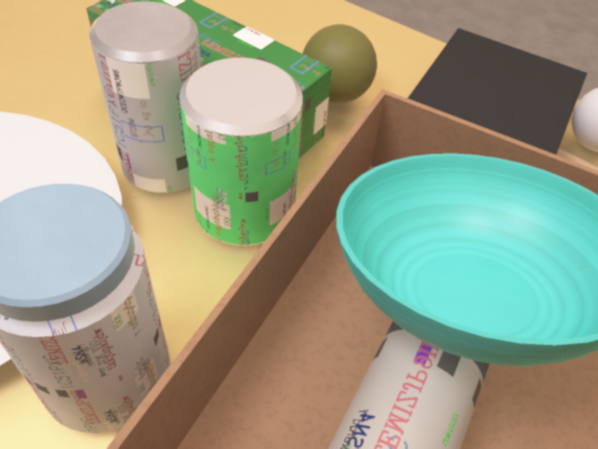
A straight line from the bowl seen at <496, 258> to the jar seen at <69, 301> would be 0.238 meters long.
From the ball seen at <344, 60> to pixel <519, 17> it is 1.613 meters.
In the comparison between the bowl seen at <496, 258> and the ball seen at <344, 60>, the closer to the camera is the bowl.
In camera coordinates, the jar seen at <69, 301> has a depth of 0.235 meters.
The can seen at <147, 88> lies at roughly 0.368 meters from the camera.
